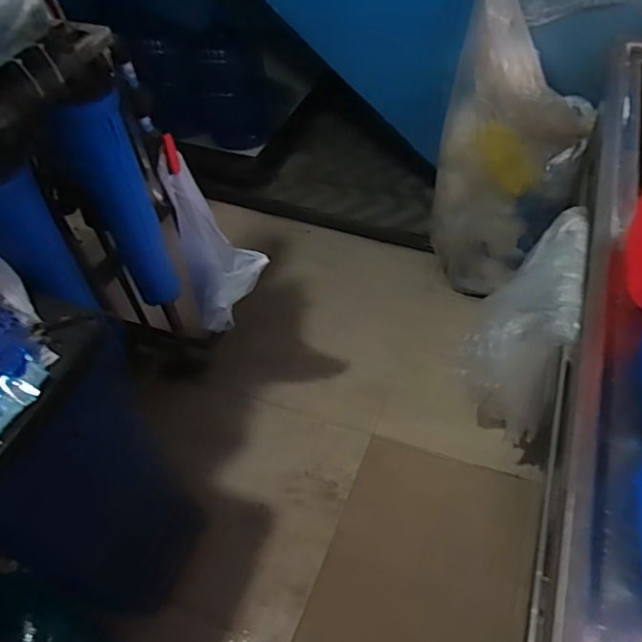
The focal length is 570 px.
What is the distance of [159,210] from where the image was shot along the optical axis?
51.02 inches

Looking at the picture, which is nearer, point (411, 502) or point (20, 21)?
point (20, 21)

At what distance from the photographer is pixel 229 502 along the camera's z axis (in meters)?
1.425

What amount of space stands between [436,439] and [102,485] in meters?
1.016

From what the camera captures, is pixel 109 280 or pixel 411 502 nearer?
pixel 411 502

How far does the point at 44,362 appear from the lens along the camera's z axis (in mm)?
853

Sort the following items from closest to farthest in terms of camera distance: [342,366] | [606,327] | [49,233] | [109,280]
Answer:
[606,327], [49,233], [342,366], [109,280]

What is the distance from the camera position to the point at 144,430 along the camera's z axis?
1784mm

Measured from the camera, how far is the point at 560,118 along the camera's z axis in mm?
1370

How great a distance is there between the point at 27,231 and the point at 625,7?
1.405m

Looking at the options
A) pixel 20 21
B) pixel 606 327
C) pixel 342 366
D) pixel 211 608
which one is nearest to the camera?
pixel 606 327

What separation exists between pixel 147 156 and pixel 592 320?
3.035ft

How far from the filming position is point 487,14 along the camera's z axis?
4.459 feet

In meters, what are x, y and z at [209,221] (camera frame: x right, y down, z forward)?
(-0.274, -0.244, 1.424)

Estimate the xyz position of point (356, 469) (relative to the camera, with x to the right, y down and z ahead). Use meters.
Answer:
(0.100, 0.411, 1.548)

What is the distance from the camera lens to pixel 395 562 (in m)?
1.471

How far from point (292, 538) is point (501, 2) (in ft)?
4.594

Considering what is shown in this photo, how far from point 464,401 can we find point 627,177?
83.3cm

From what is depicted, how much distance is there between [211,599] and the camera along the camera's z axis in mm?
1337

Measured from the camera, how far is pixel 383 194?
2.313 metres

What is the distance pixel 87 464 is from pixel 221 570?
0.565 meters

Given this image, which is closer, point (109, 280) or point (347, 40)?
point (347, 40)

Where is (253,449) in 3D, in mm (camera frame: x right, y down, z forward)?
(-182, 349, 1526)
